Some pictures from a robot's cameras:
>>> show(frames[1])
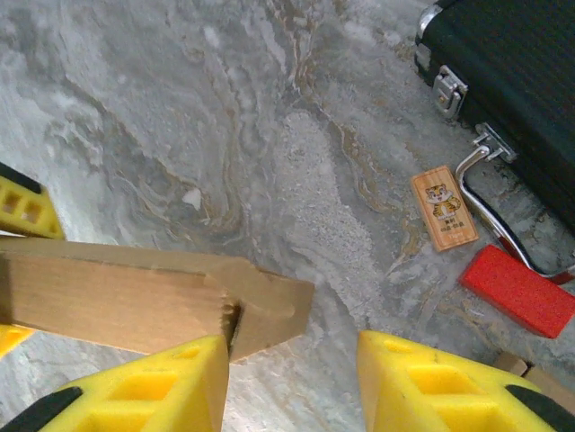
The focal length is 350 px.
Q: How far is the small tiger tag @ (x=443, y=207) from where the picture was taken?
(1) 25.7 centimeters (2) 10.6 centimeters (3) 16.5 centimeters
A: 1
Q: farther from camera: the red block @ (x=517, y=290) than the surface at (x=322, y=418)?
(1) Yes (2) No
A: 2
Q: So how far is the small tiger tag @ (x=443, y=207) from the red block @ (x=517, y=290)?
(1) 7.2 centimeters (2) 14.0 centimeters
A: 1
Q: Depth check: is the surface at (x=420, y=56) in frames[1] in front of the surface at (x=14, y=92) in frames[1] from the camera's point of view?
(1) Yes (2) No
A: 1
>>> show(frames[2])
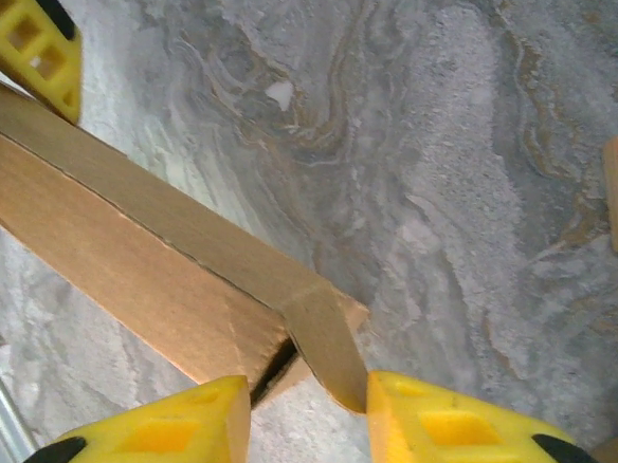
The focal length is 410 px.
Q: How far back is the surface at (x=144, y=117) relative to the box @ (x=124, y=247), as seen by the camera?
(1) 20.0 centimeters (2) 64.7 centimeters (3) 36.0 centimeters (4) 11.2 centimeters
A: 1
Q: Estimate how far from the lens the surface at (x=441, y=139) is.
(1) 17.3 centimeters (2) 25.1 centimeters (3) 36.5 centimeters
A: 2
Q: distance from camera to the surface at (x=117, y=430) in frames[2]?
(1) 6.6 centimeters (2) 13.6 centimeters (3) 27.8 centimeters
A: 1
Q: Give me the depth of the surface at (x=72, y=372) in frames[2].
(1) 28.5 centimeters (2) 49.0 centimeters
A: 1
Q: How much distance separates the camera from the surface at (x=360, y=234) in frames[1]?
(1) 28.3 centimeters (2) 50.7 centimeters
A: 1
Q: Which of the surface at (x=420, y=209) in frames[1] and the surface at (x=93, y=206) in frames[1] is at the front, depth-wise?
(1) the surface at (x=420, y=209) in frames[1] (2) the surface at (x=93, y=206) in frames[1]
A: 1
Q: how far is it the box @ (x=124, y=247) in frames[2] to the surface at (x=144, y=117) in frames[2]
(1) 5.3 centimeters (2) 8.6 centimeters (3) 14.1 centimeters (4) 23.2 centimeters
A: 4
